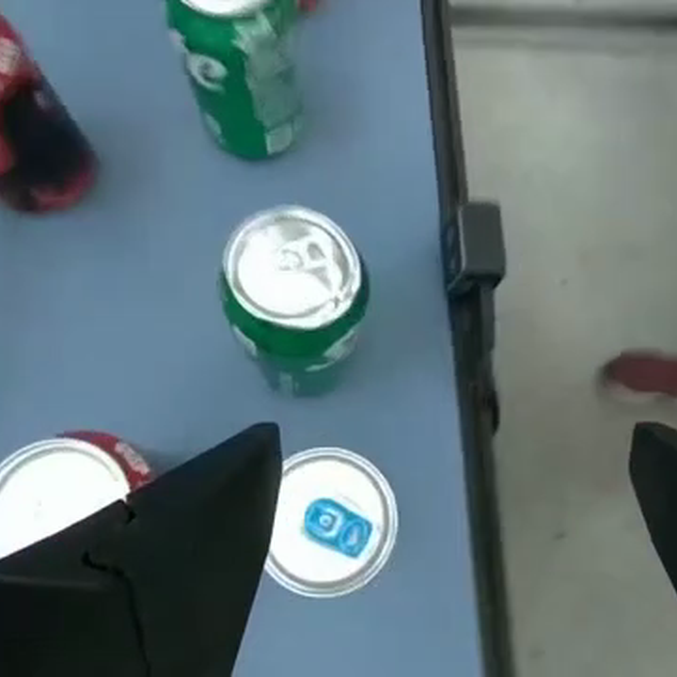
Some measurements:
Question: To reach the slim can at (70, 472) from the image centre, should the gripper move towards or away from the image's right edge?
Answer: Away from

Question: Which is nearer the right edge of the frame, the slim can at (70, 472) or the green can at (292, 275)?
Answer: The green can

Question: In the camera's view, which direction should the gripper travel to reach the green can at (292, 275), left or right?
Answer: Left

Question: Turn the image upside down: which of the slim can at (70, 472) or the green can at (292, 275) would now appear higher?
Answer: The slim can

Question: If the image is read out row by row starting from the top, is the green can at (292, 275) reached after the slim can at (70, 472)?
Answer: No

